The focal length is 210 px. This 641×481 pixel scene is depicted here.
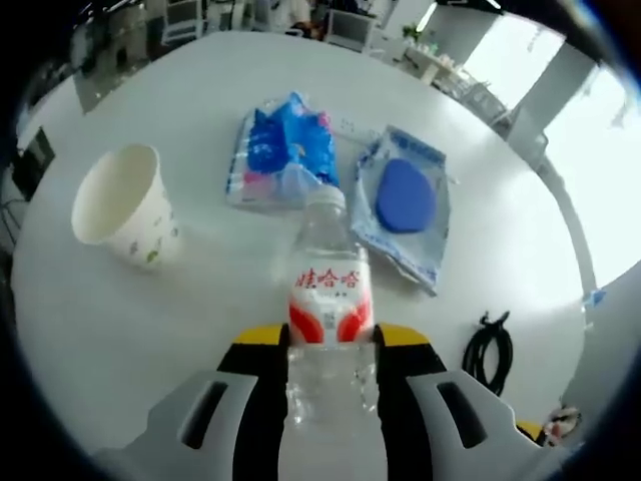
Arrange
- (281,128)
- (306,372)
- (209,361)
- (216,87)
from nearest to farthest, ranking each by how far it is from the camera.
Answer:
(306,372) → (209,361) → (281,128) → (216,87)

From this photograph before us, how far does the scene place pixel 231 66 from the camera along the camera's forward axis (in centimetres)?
29.6

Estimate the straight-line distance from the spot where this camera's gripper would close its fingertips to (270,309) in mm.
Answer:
47

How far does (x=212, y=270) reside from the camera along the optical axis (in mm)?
145

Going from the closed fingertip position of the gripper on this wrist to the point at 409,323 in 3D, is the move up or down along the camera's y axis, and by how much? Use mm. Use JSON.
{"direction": "down", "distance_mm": 30}

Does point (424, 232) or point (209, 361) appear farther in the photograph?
point (424, 232)

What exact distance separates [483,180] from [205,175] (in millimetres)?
489

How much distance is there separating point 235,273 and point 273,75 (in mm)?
361

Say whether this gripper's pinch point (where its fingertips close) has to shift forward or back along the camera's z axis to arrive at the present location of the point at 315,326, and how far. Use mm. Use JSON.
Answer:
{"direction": "back", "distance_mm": 31}

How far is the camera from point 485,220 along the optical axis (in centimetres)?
28.9

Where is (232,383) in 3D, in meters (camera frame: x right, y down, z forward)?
(-0.035, 0.053, 0.056)

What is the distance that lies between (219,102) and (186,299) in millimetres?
265

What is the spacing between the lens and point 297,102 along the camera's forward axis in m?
0.21

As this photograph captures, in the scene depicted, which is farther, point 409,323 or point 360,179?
point 360,179

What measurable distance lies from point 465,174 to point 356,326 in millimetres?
376

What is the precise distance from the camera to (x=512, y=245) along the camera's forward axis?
29.8 cm

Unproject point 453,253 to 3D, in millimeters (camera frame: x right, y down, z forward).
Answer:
(151, 23, 229)

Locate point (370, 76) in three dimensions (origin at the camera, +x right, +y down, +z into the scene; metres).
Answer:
(0.104, -0.406, 0.430)

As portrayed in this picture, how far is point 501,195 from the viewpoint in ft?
1.21

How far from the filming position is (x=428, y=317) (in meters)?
0.18

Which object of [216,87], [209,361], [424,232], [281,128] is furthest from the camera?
[216,87]

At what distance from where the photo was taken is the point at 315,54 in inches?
16.80

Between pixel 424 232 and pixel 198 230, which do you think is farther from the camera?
pixel 424 232

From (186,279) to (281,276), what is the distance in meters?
0.08

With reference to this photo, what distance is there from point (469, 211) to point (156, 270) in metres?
0.39

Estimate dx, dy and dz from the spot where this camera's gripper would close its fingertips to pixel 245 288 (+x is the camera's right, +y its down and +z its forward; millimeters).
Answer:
(-60, -10, 23)

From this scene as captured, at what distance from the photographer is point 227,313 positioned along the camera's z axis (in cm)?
13.5
